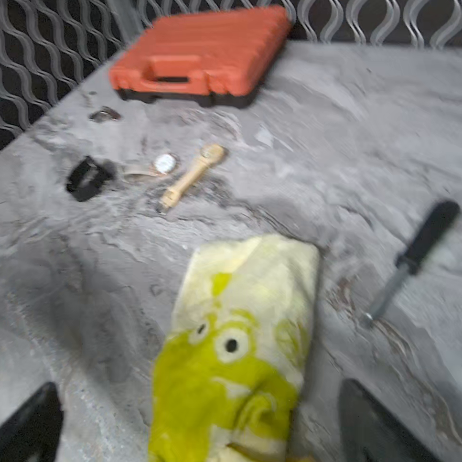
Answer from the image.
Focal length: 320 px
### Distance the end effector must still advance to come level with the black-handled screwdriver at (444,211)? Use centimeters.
19.8 centimeters

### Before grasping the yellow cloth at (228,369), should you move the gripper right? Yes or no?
yes

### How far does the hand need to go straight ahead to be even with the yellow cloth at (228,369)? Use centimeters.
9.3 centimeters

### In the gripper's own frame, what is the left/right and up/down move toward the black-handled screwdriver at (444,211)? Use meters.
right: 0.214 meters and down: 0.035 meters

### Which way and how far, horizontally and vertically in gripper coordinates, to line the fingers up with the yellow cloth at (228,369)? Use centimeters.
right: 1.6 centimeters and down: 9.9 centimeters

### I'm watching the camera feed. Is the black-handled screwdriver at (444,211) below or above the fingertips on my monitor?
above

